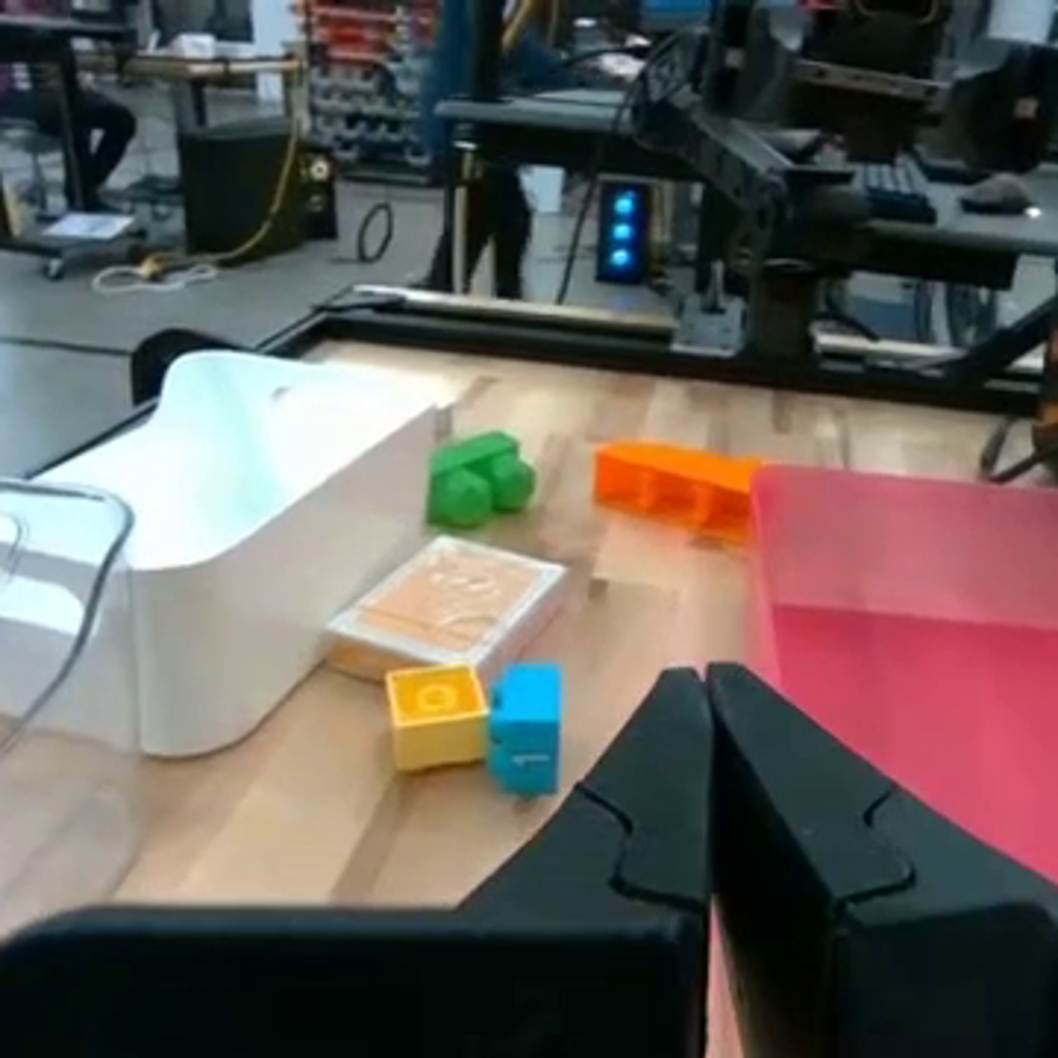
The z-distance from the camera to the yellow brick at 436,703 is 33.4 cm.
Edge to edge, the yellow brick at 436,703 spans 3.2 cm.
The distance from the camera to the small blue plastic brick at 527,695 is 32.5 cm.
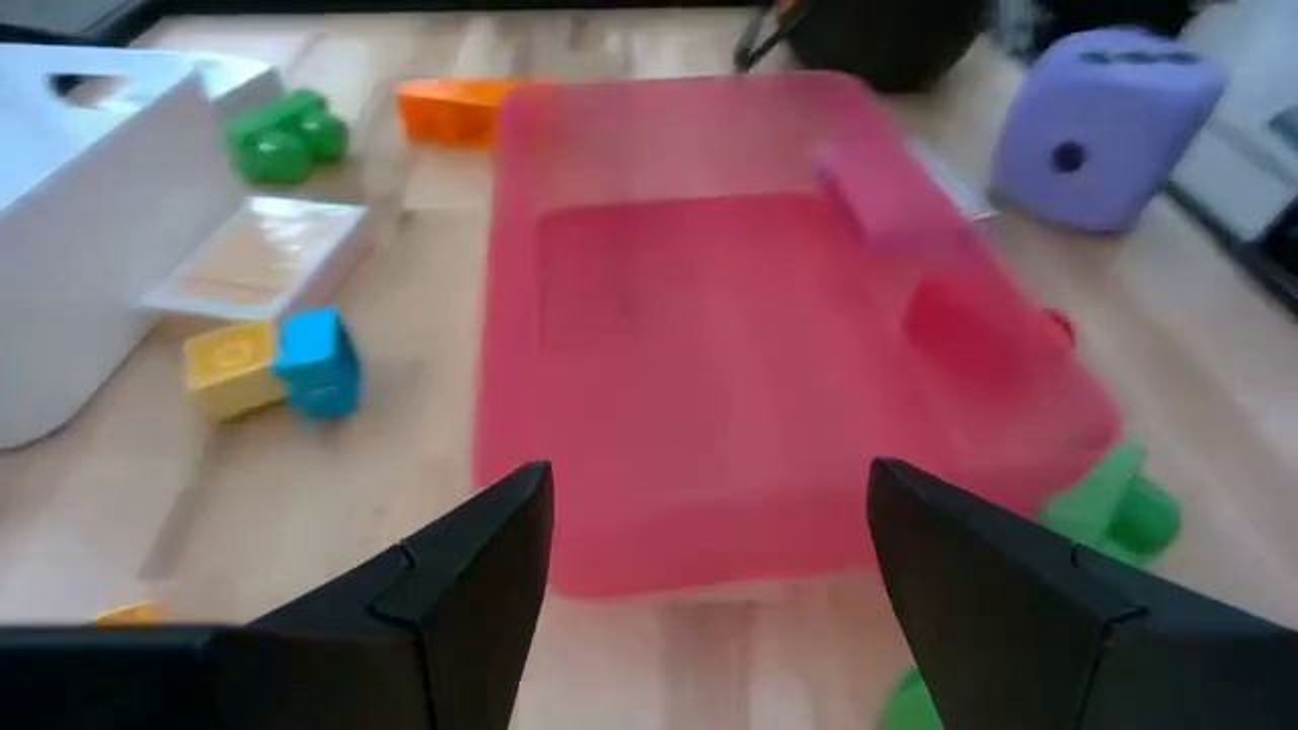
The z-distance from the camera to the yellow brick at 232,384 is 25.5 cm.
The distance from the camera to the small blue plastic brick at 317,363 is 24.9 cm.
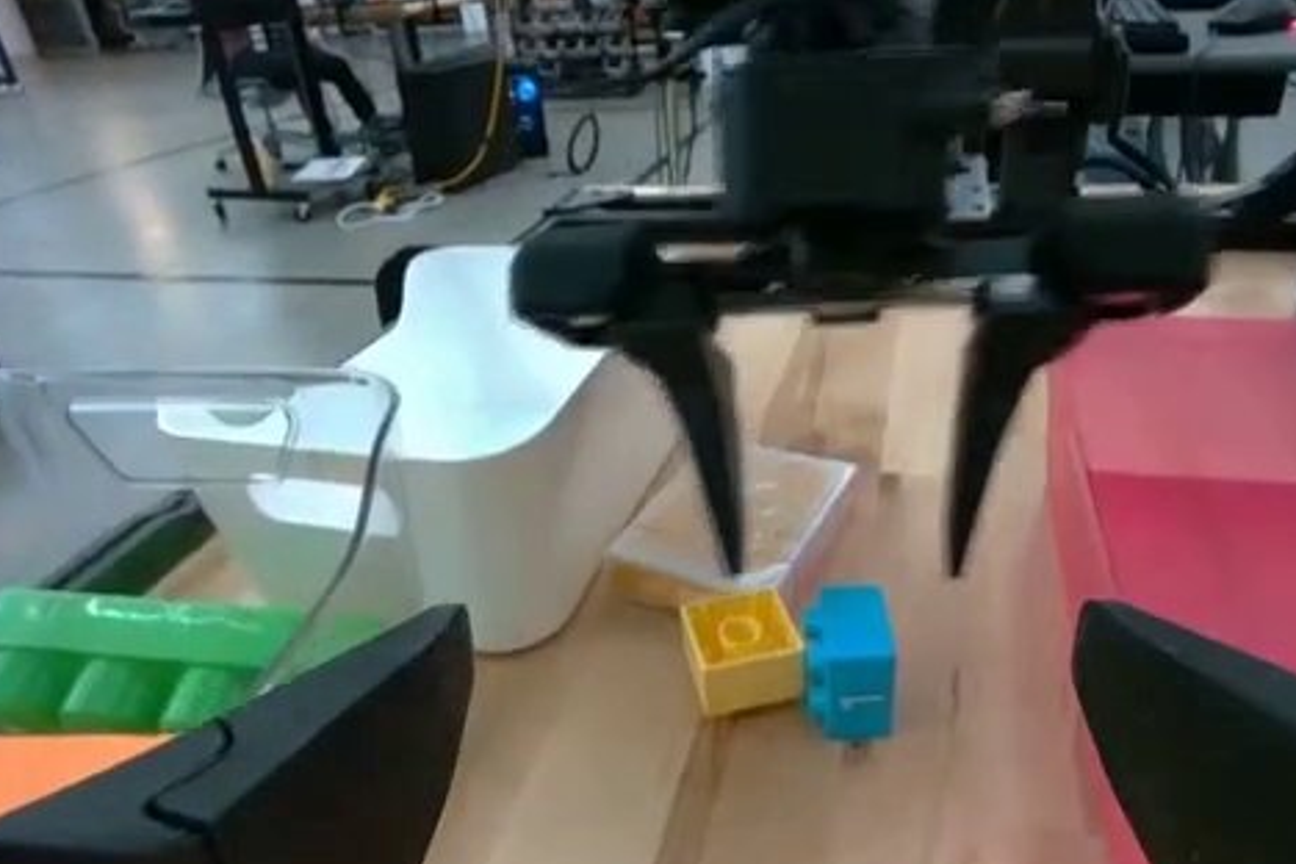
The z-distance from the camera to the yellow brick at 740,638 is 28.0 cm.
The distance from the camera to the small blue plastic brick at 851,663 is 25.0 cm.
